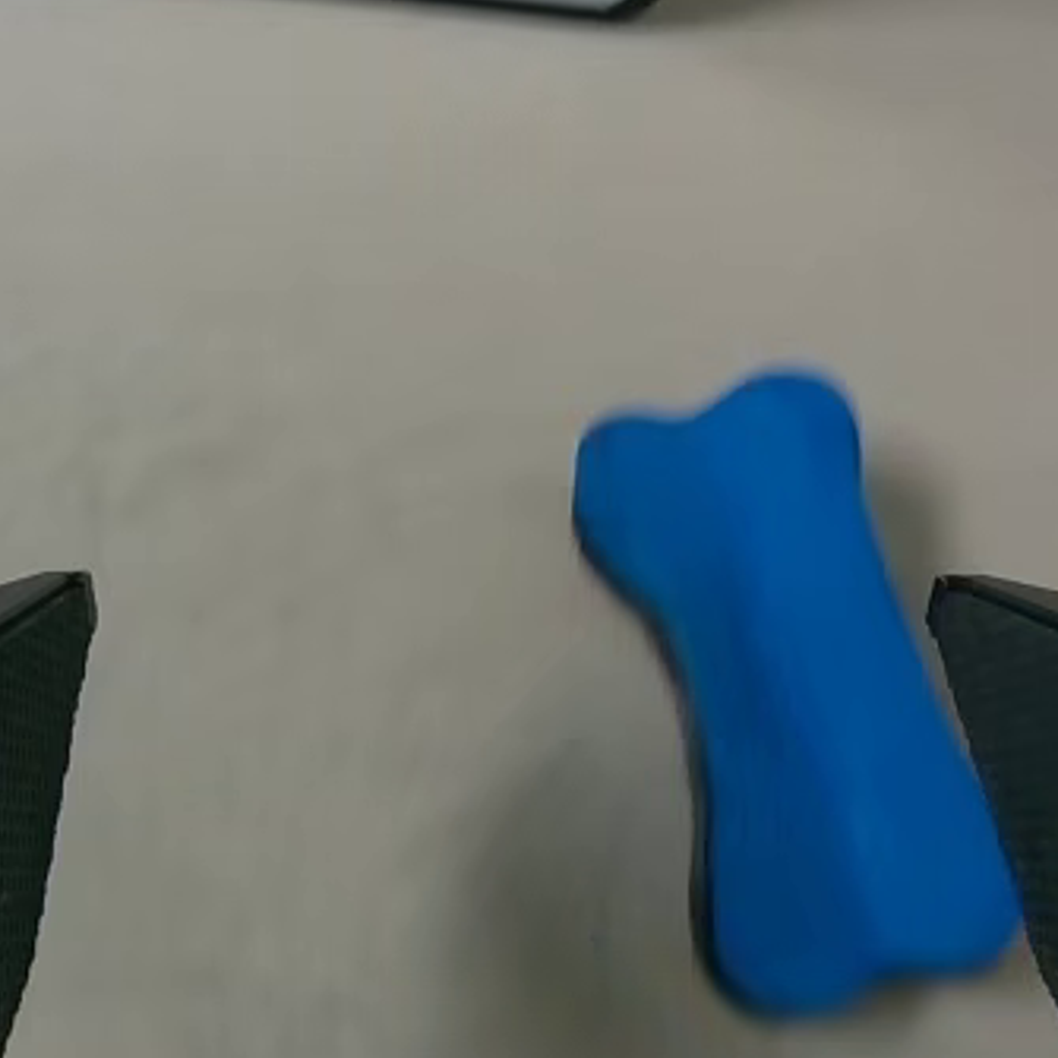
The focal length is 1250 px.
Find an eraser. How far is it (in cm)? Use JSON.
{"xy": [800, 690], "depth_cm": 14.4}
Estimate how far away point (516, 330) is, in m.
0.200
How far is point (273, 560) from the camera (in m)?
0.177
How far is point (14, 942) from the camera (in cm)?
8.6
